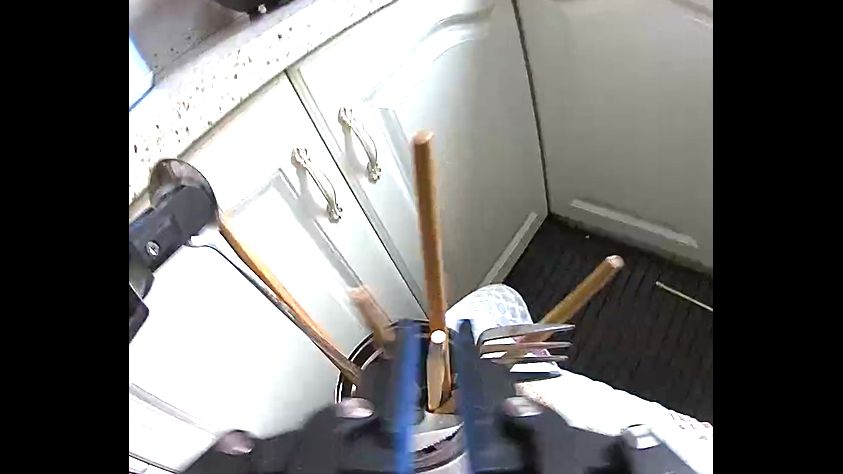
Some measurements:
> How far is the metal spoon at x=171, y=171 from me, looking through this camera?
About 15.8 cm
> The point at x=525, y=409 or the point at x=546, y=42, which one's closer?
The point at x=525, y=409
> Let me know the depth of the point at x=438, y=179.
About 59.2 cm
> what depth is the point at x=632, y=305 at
About 79.6 cm
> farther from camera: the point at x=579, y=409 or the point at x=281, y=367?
The point at x=281, y=367
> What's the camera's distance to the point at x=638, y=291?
About 81.1 cm
